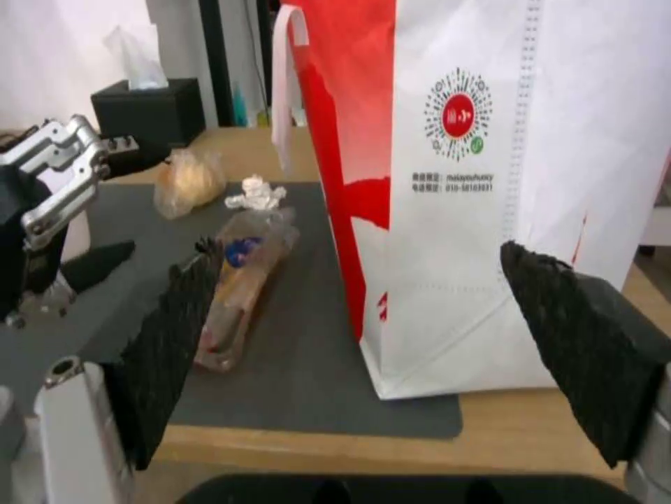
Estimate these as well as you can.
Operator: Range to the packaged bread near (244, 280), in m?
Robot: 0.384
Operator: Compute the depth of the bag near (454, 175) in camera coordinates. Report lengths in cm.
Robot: 24.5
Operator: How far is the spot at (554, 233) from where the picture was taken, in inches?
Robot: 10.0
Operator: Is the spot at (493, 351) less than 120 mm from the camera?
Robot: No
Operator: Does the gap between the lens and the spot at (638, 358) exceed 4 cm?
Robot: Yes
